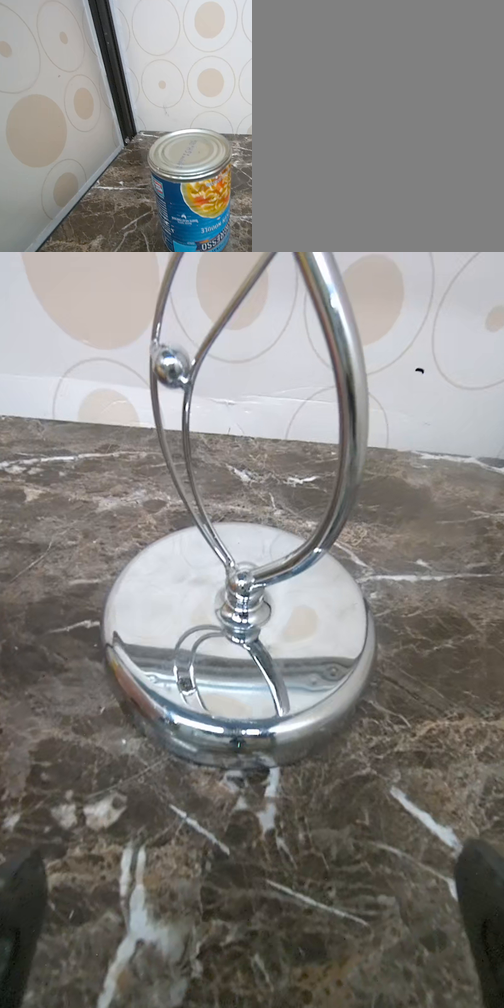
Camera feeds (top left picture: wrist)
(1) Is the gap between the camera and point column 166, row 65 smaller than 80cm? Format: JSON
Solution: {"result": true}
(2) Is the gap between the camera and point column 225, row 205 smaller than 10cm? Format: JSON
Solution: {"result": false}
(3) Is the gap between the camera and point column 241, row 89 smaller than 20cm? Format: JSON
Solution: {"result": false}
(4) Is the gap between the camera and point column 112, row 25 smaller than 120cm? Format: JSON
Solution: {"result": true}
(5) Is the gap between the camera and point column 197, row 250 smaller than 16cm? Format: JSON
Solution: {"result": false}
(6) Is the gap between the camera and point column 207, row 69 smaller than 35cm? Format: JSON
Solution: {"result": false}
